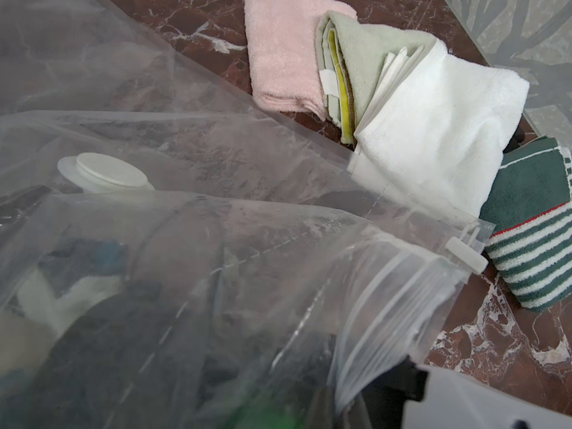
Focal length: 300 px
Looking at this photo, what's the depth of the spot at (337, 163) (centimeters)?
about 38cm
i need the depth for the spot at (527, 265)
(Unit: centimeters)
about 31cm
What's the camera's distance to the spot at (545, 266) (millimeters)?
about 316mm
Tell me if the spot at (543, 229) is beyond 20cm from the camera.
yes
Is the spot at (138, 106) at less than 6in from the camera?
no
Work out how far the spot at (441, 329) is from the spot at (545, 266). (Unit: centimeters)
about 15cm
